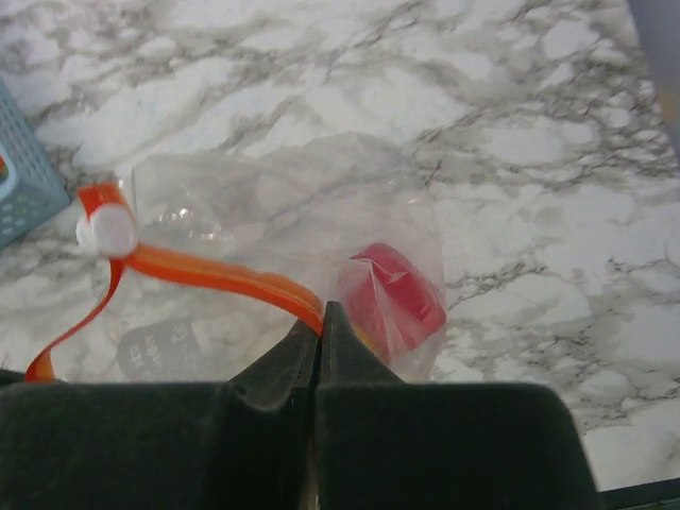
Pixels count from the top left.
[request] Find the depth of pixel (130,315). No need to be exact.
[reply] Depth: 41 cm.
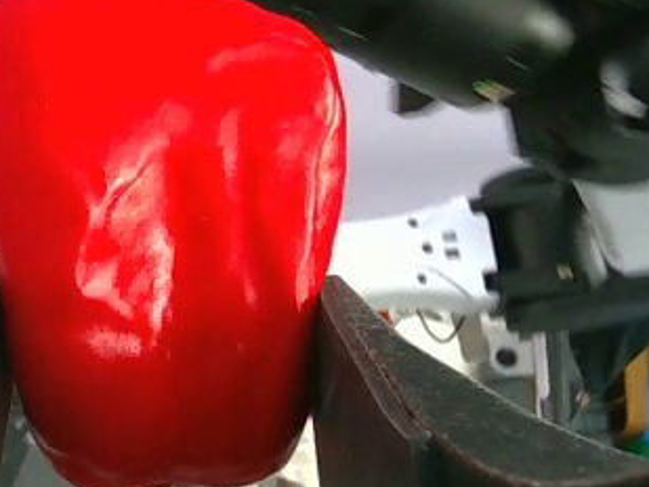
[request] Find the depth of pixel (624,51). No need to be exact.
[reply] Depth: 24 cm.
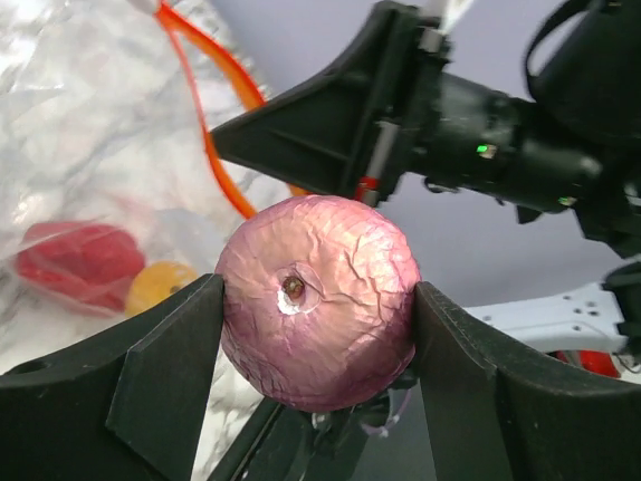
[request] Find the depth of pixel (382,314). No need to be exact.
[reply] Depth: 13 cm.
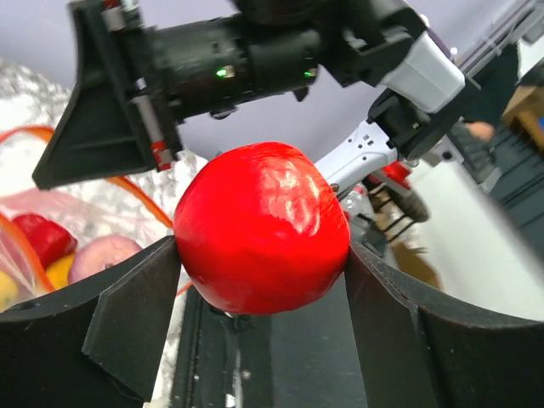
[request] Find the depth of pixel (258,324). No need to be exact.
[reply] Depth: 54 cm.
